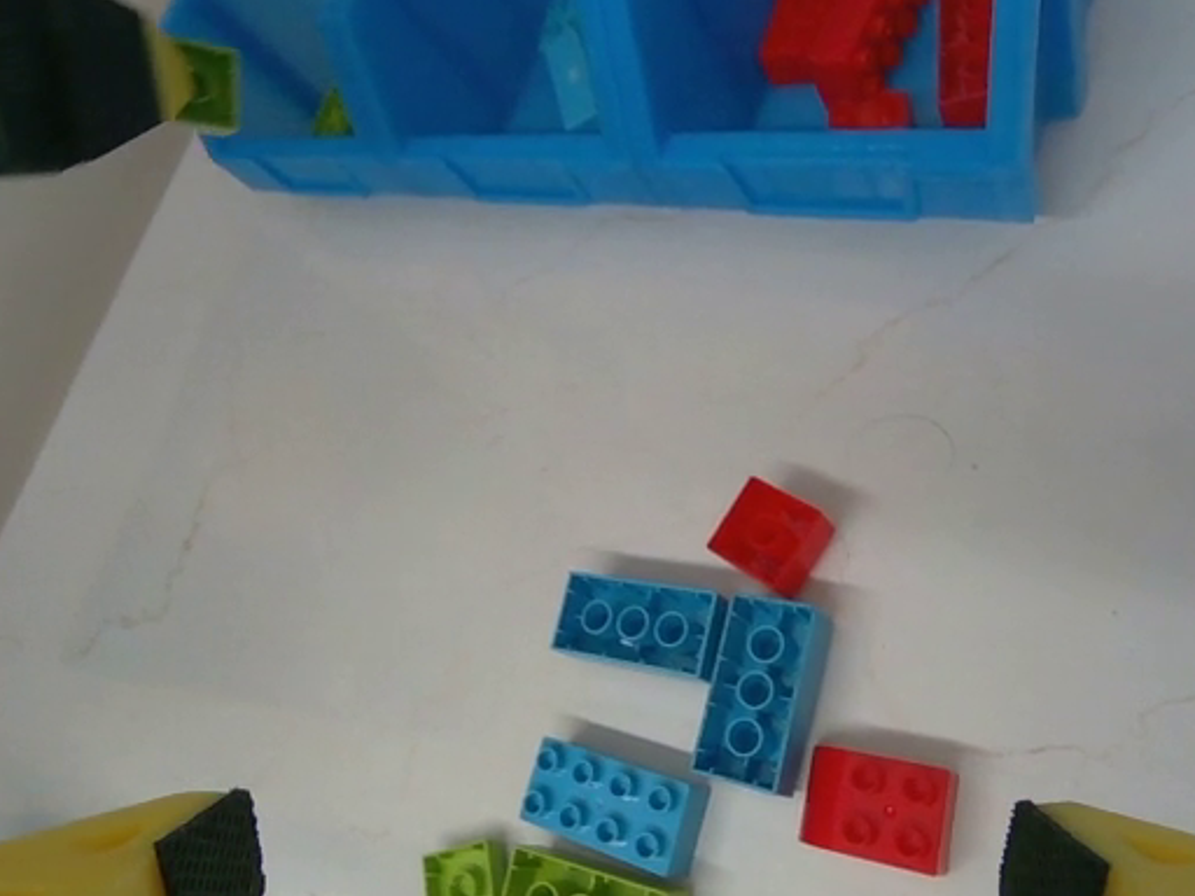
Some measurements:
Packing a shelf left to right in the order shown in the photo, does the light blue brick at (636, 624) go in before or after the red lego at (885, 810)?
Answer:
before
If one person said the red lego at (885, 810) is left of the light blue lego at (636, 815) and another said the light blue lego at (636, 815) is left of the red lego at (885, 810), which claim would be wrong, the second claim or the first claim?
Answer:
the first claim
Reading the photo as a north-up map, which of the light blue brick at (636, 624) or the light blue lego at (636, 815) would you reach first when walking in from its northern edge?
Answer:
the light blue brick
